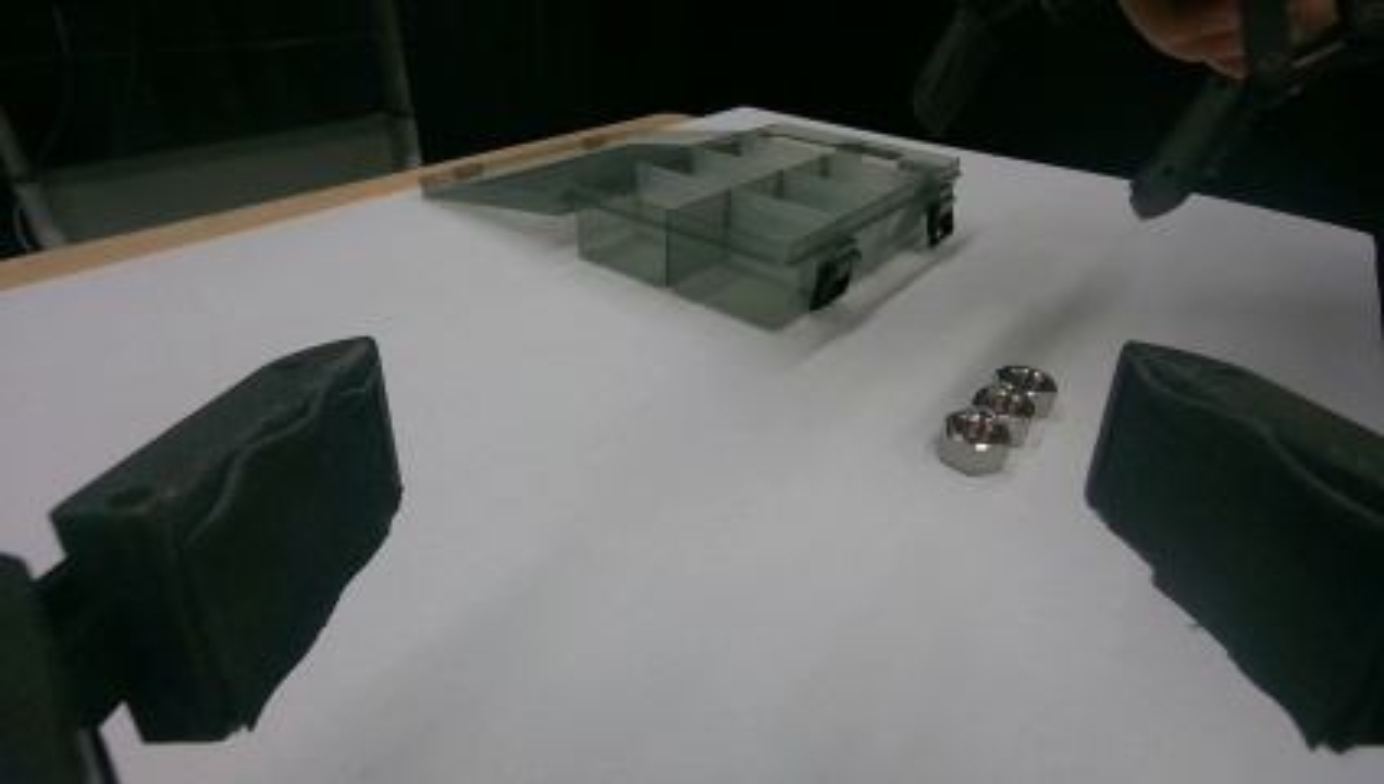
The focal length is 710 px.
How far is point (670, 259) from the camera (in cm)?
33.6
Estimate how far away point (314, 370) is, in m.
0.08
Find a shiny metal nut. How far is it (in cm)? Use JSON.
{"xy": [997, 400], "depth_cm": 25.5}
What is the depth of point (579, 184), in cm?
35.7
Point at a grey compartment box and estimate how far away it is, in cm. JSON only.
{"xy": [755, 207], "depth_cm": 34.8}
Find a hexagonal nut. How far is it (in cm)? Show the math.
Position in the image: (974, 442)
Edges: (938, 442), (1006, 442)
Apparent span = 1006 - 938 = 68 px
Real span: about 2.2 cm
Distance = focal length * real span / apparent span = 710 * 2.2 / 68 = 23.0 cm
